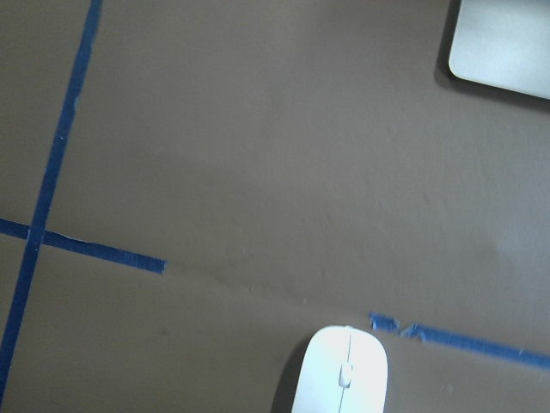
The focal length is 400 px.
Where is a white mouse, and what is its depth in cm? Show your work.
Pixel: (342, 379)
Endpoints: (301, 369), (387, 369)
Apparent size = 387 - 301 = 86 px
Physical size ~ 5.6 cm
Depth = focal length * physical size / apparent size = 400 * 5.6 / 86 = 26.0 cm
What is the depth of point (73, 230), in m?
0.28
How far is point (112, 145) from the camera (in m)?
0.28
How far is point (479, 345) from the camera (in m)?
0.28
